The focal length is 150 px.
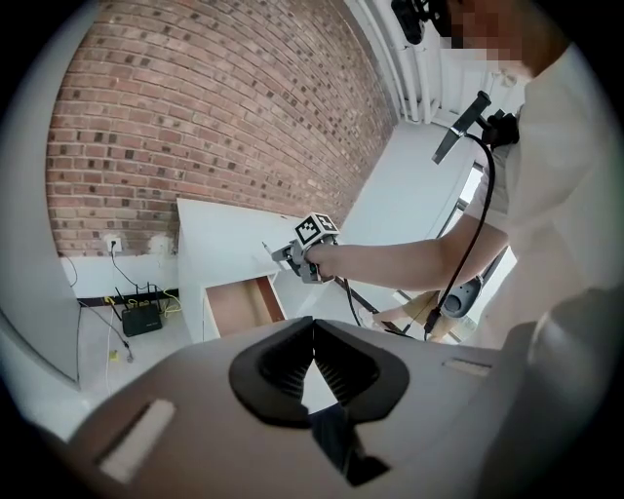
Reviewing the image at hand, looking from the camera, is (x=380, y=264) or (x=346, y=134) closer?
(x=380, y=264)

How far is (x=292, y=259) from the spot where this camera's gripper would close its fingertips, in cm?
29.2

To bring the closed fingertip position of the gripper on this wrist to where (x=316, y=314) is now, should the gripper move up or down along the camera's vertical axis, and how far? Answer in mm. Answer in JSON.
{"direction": "down", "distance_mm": 651}

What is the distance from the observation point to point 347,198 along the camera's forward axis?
6.119ft

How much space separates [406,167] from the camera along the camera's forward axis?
1643 mm

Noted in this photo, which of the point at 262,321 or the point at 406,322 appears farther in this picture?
the point at 406,322

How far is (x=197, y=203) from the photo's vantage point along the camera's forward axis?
655 mm

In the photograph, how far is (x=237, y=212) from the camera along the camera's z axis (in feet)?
2.653

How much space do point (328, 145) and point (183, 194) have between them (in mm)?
1141

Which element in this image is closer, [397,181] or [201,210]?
[201,210]

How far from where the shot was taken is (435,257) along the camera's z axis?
0.203m

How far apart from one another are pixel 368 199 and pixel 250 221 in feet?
5.775

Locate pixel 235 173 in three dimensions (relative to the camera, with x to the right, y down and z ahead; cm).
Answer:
(-45.9, -44.8, 78.0)

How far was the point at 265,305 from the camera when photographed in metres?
0.670

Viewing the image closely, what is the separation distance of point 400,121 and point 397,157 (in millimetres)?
639

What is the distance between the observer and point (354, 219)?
2123 millimetres

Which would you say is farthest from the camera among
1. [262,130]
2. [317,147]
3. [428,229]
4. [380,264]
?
[428,229]

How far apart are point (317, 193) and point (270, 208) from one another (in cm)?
52.2

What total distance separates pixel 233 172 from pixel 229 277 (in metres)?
0.699

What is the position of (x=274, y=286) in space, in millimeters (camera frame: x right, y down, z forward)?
(-374, 391, 1444)

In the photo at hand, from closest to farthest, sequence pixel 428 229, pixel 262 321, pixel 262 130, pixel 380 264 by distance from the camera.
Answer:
1. pixel 380 264
2. pixel 262 321
3. pixel 262 130
4. pixel 428 229

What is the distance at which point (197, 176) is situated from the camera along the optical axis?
0.634 metres

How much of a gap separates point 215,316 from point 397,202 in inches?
85.46

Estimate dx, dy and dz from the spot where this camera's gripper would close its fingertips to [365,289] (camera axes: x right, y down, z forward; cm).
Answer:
(78.3, 57.0, 193.9)

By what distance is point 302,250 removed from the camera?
0.331m

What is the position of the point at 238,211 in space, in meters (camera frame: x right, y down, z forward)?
(-0.449, -0.227, 0.839)

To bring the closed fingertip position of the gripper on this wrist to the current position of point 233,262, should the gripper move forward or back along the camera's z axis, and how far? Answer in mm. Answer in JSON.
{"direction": "forward", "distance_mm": 333}
